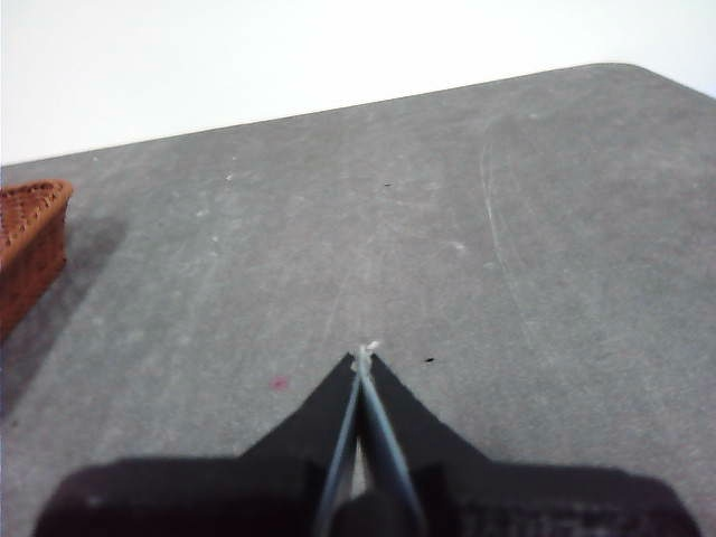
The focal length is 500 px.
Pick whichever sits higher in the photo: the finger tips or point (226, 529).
the finger tips

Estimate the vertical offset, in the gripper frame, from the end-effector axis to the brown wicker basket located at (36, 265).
down: 6.8 cm

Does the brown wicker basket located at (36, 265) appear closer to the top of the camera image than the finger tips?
yes

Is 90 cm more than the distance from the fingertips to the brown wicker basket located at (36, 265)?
yes

